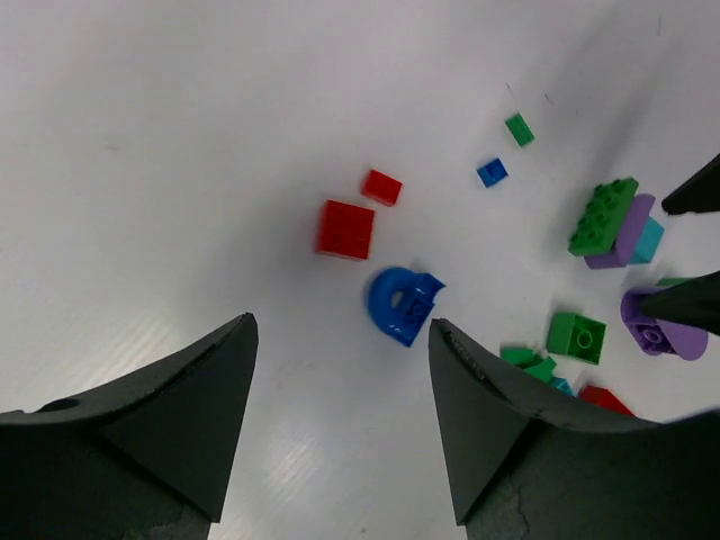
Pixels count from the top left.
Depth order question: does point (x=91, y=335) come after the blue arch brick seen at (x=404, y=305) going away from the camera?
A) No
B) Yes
A)
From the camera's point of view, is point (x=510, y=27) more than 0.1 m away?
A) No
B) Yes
B)
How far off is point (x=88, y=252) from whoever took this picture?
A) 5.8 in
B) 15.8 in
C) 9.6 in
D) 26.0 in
C)
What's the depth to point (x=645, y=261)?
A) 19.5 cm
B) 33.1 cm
B)
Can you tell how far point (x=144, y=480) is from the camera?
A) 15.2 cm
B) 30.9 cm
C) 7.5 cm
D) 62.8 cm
C)
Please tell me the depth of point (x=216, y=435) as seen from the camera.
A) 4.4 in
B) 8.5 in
A)
